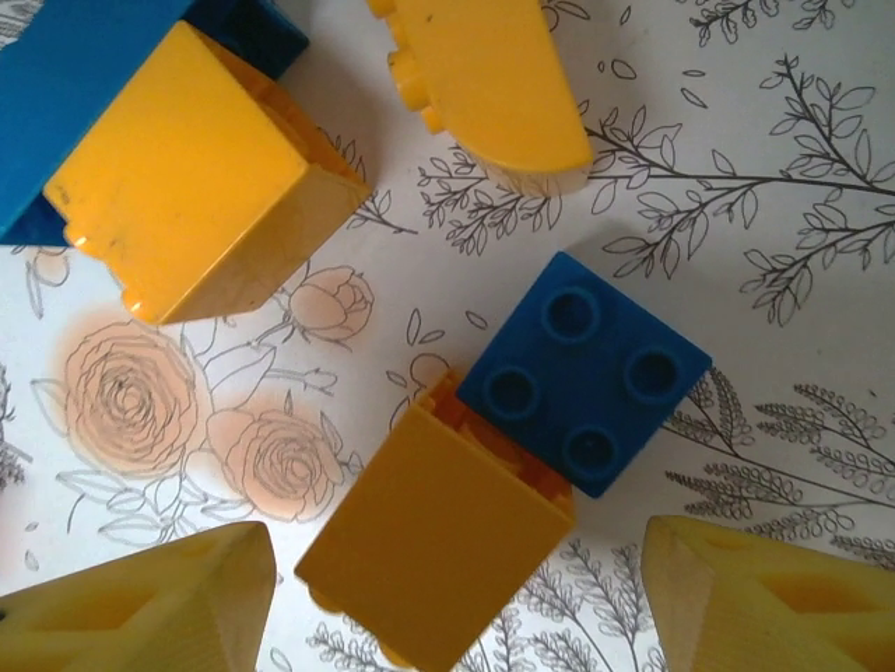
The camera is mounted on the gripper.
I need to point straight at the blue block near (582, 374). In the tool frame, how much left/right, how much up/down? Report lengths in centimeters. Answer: right: 2.1, up: 2.7
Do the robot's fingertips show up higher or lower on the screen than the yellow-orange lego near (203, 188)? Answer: lower
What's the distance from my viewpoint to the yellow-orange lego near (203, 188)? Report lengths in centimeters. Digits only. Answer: 8.7
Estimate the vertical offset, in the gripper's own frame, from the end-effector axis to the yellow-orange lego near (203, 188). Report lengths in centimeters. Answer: up: 5.6
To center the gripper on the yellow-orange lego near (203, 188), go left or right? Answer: left
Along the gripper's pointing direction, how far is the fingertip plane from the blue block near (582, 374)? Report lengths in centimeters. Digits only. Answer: 1.0
